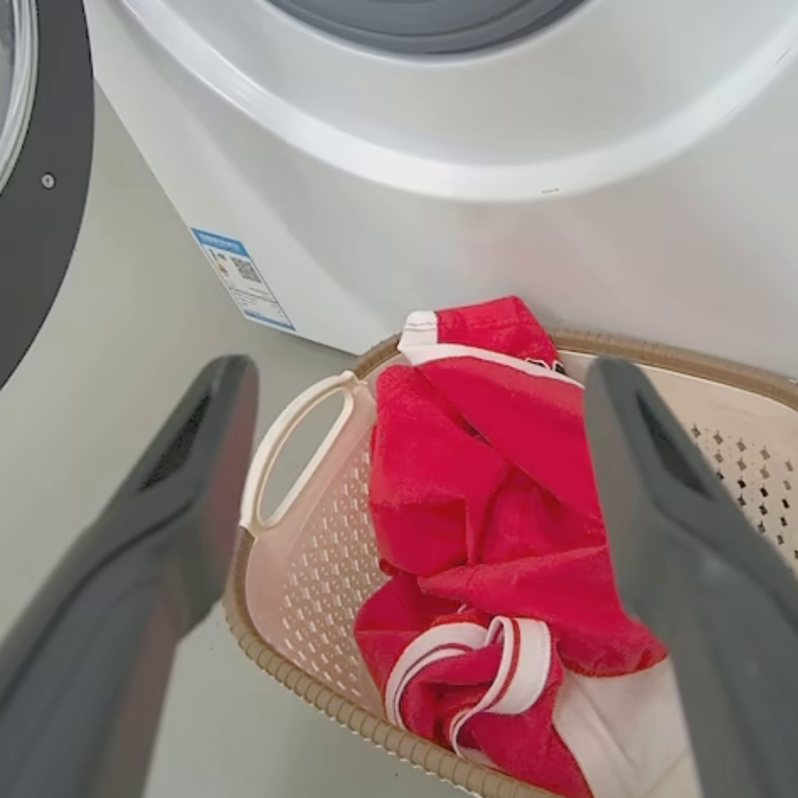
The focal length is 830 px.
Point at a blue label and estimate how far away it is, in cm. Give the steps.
Pixel: (238, 280)
Edges: (213, 232), (273, 328)
Size in the image = sqrt((273 - 213)^2 + (328 - 232)^2) = 113 px
Actual size: about 10.7 cm
Distance from the camera = focal length * actual size / size in the image = 830 * 10.7 / 113 = 78.6 cm
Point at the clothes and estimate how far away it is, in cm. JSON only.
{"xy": [478, 484], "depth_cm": 44.3}
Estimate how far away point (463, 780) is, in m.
0.348
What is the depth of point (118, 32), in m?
0.569
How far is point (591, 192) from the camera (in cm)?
41.5
